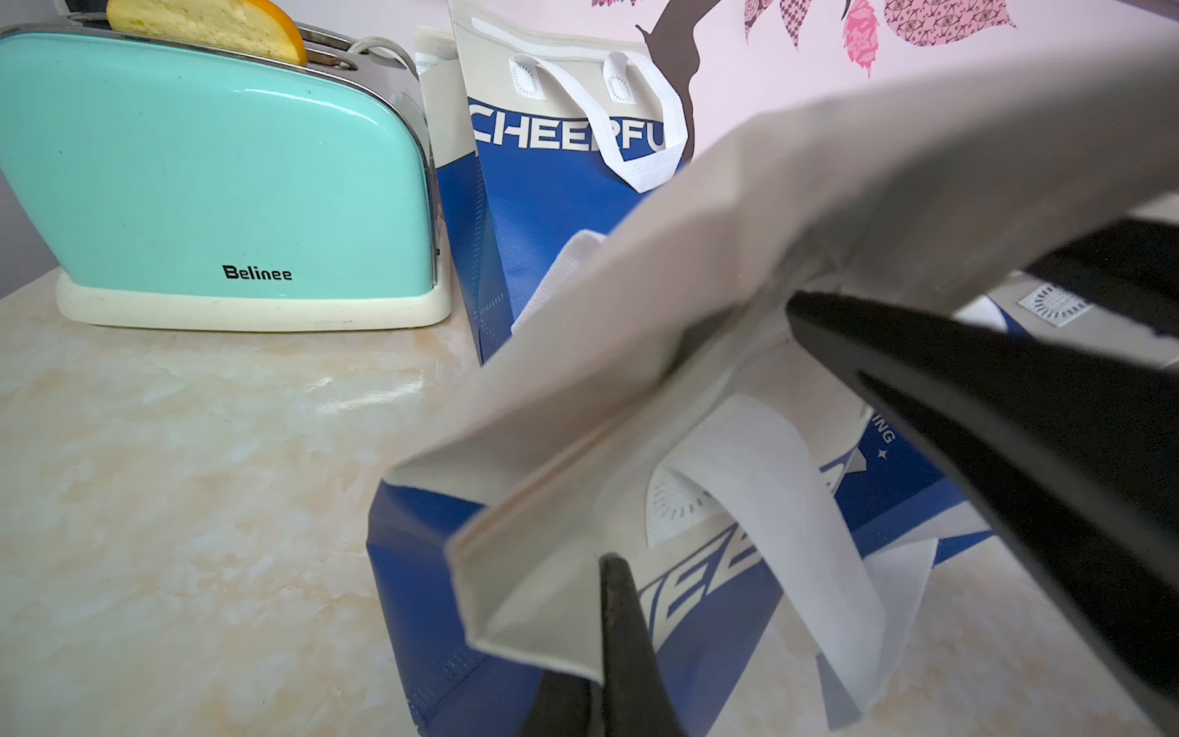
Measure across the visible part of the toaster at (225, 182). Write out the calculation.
True size ≈ 18.8 cm
Opposite edges: (222, 330), (229, 51)
Apparent size = sqrt((229 - 222)^2 + (330 - 51)^2) = 279 px
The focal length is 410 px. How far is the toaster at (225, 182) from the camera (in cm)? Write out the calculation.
Depth = focal length * true size / apparent size = 410 * 18.8 / 279 = 27.6 cm
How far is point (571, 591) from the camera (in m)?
0.078
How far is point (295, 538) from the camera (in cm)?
24.5
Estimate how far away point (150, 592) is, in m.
0.213
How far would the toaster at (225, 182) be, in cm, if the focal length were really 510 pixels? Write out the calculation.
Depth = focal length * true size / apparent size = 510 * 18.8 / 279 = 34.4 cm
